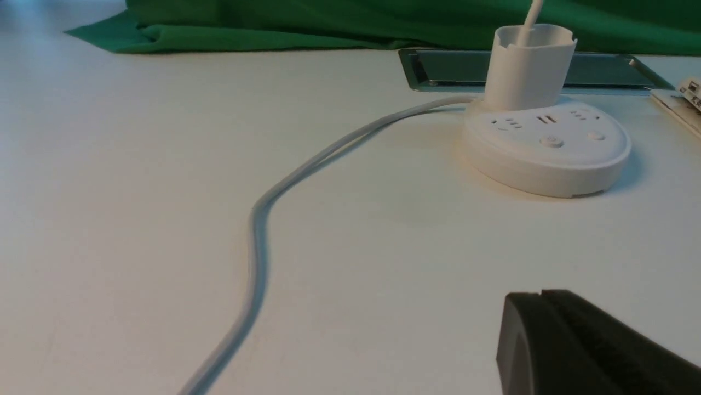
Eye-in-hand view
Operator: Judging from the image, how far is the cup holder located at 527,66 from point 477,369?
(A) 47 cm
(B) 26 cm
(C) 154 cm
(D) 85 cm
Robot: B
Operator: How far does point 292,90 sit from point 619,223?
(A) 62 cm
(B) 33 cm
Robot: B
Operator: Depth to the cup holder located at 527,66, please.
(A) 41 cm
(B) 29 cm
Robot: A
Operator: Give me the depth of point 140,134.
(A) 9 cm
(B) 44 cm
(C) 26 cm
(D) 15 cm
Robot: B
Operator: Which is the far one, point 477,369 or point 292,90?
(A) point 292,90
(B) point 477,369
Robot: A
